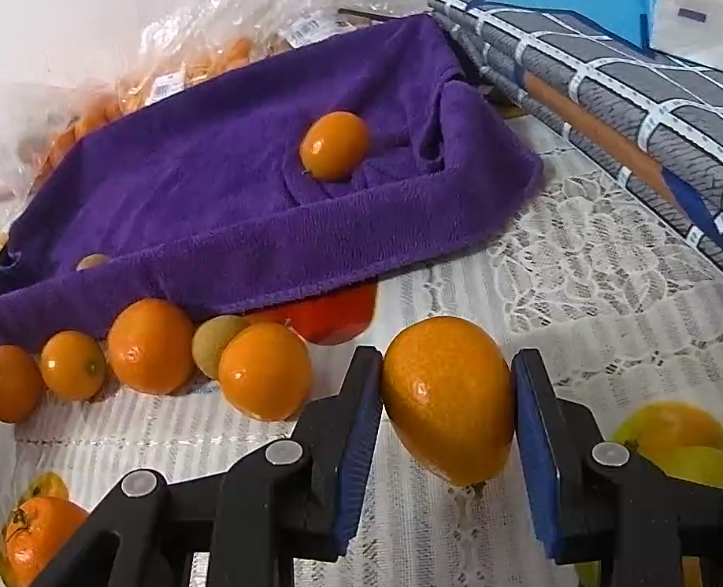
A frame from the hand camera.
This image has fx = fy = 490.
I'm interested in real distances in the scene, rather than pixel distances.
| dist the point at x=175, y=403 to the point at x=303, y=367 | 6.9 cm |
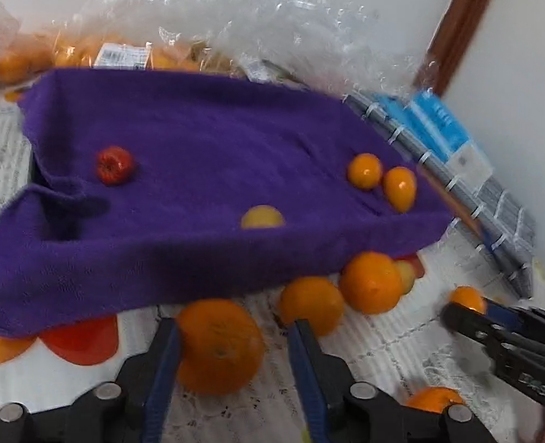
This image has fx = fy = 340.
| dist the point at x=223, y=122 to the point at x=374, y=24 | 43.7 cm |
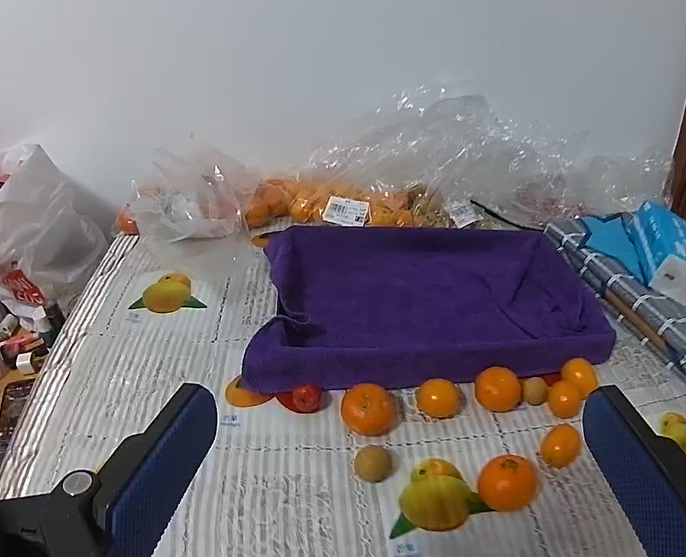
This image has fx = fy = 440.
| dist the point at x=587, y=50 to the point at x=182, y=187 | 62.7 cm |
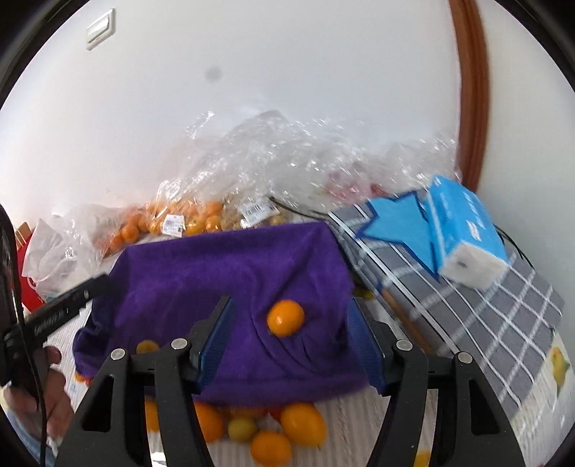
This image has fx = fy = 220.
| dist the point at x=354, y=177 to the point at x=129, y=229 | 44.4 cm |
